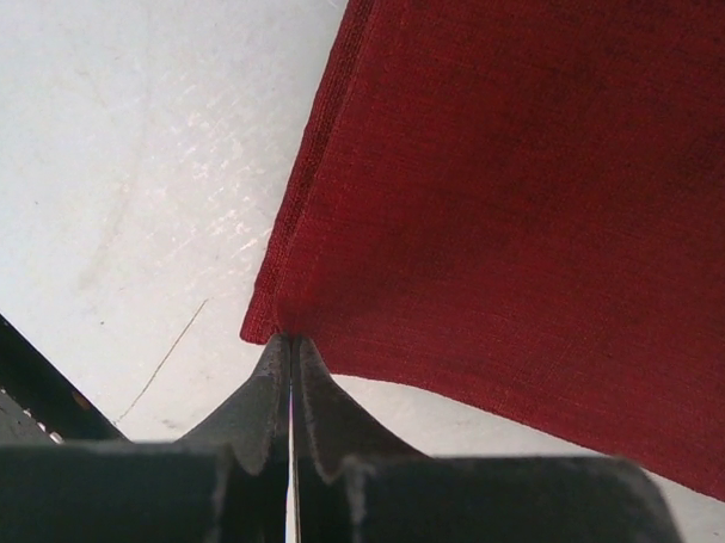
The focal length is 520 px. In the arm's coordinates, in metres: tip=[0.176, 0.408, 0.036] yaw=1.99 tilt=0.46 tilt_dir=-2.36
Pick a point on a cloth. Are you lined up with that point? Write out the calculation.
Cloth: pixel (533, 255)
Where the gripper would land: (299, 319)
Offset right in the picture ≈ 0.066 m
Offset up in the picture ≈ 0.025 m
Picture right, in the arm's axes = (cos(yaw), sin(yaw)) = (cos(1.99), sin(1.99)) = (-0.407, 0.913)
Picture up, in the arm's axes = (-sin(yaw), cos(yaw)) = (-0.913, -0.407)
Move = offset right × picture right + offset up × picture up = 0.066 × (-0.407, 0.913) + 0.025 × (-0.913, -0.407) = (-0.050, 0.050) m
Target = tip + move = (0.176, 0.408) + (-0.050, 0.050) = (0.126, 0.458) m
Length of the move = √((-0.050)² + 0.050²) = 0.071 m
Lined up (within 0.02 m)? 0.071 ≥ 0.02, so no
